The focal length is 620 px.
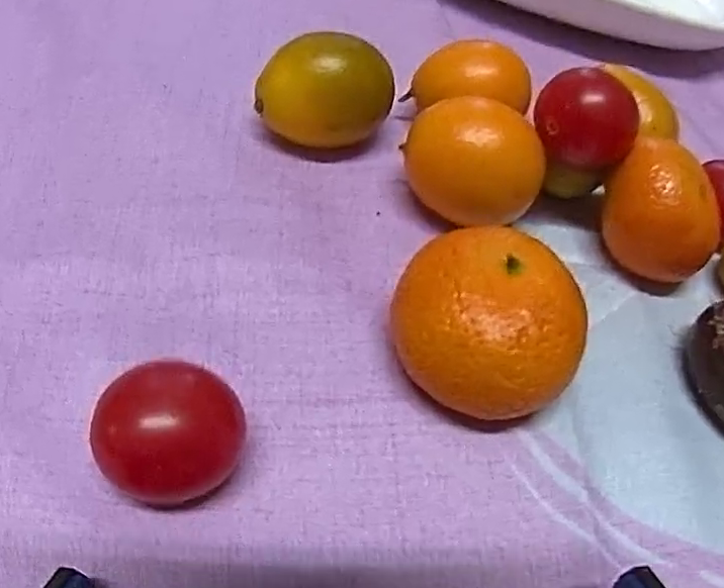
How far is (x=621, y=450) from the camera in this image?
0.455ft

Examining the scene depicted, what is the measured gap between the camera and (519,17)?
0.892 ft

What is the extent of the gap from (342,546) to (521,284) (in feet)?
0.212

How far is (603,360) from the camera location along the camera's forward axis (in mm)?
155

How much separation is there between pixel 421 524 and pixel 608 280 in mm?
95

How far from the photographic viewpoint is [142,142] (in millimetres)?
185

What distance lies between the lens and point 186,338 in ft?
0.473

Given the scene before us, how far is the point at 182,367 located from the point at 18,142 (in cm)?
12.2

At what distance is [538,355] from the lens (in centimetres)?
12.1

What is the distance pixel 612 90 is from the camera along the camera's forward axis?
15.5 centimetres

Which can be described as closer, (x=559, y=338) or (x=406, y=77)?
(x=559, y=338)

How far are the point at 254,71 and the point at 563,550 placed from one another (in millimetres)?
183

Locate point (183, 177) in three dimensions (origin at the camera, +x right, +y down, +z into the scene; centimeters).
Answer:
(-5.2, -3.6, 17.7)

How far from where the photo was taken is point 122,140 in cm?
18.5

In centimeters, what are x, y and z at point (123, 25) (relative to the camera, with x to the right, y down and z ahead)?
(-9.6, -11.5, 22.9)

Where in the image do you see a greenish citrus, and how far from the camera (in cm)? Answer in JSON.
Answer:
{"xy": [327, 89], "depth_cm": 17.2}

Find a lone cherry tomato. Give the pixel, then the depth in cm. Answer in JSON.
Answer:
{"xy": [167, 430], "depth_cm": 10.7}

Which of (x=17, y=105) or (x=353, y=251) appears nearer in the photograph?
(x=353, y=251)

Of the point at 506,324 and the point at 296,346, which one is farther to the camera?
the point at 296,346

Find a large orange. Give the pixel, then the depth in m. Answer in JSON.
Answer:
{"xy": [488, 321], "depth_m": 0.121}
